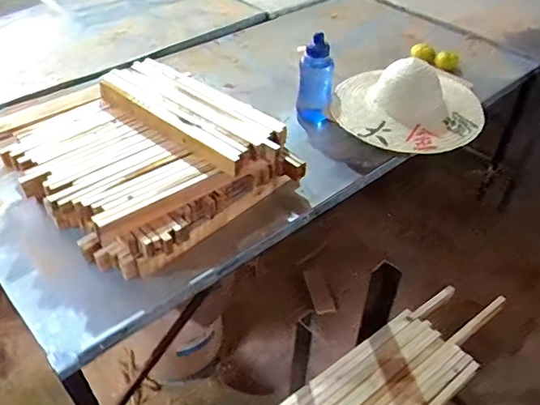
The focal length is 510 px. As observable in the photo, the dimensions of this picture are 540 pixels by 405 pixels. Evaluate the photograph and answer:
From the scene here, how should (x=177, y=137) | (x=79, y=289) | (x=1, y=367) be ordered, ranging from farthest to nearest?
(x=1, y=367), (x=177, y=137), (x=79, y=289)

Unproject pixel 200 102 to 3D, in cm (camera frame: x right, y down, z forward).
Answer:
(-16.9, -24.4, 123.6)

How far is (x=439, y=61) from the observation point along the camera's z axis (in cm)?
180.5

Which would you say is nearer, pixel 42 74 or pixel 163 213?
pixel 163 213

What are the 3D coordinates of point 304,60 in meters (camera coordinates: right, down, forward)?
(0.101, -0.416, 1.483)

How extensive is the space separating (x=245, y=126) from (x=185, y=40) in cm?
86.4

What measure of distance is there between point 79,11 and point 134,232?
1.380 metres

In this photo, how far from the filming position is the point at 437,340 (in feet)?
3.887

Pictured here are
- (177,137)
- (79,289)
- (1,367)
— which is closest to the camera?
(79,289)

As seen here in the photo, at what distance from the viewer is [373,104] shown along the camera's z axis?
1453 millimetres

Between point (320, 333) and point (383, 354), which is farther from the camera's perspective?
point (320, 333)

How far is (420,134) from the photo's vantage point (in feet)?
4.408

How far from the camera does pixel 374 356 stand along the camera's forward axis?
45.13 inches

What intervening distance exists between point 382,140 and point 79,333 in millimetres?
858

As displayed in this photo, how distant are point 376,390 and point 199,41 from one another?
4.527 feet

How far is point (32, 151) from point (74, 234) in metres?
0.211

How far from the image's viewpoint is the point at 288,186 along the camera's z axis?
128.4 centimetres

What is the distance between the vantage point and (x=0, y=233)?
1.154m

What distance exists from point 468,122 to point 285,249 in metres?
0.756

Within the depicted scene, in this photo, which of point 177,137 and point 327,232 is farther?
point 327,232

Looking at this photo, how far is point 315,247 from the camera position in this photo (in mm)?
1832

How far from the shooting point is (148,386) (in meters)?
1.556

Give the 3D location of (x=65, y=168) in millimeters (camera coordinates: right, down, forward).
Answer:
(-452, -74, 1120)
